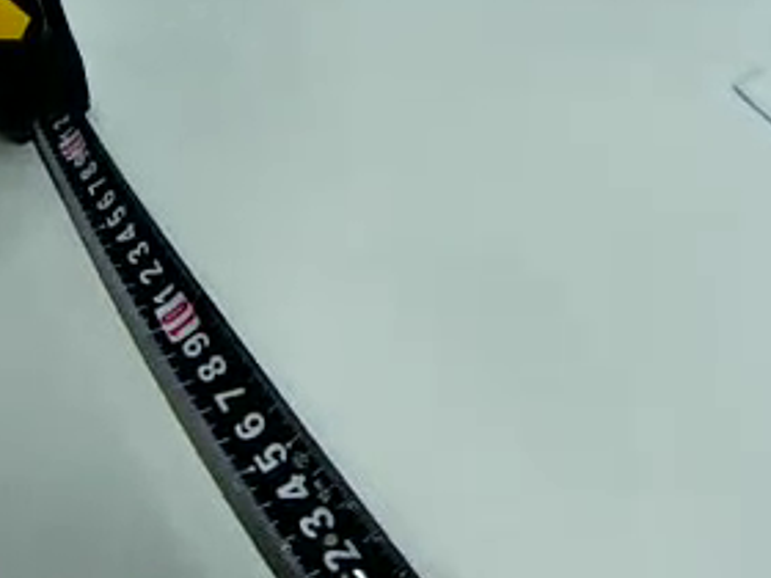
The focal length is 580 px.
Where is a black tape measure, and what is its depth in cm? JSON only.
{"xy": [320, 540], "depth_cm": 13.6}
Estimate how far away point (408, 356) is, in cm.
17.0
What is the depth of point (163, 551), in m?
0.145
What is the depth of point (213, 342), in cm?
16.5
